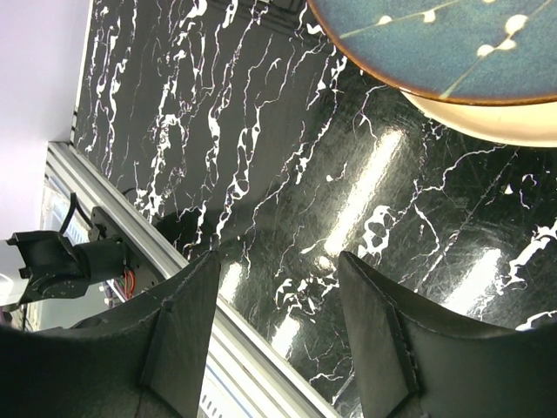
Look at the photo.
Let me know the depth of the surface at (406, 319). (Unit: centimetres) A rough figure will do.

It's about 7 cm away.

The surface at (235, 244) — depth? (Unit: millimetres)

Close to 390 mm.

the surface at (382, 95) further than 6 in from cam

yes

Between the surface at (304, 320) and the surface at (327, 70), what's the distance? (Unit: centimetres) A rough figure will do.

The distance is about 24 cm.

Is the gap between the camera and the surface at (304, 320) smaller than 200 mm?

no

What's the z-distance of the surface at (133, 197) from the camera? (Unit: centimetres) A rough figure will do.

50 cm from the camera.

